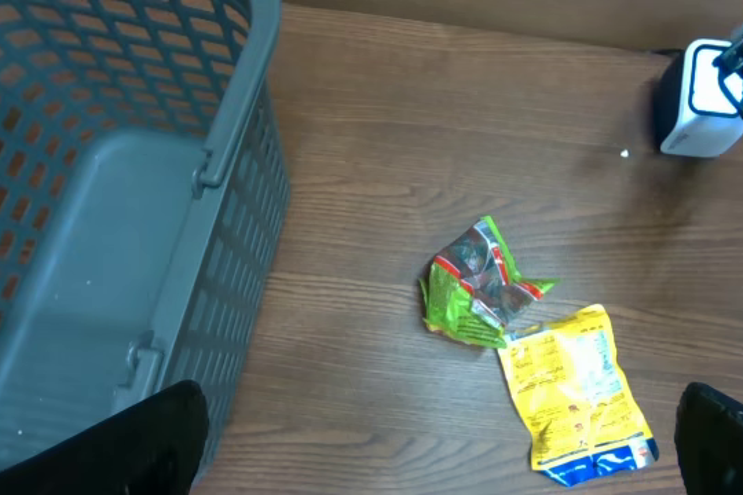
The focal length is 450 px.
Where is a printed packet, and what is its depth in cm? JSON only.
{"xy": [578, 410], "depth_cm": 47.8}
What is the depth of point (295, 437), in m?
0.463
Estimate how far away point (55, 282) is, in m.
0.459
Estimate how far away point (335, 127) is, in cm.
56.7
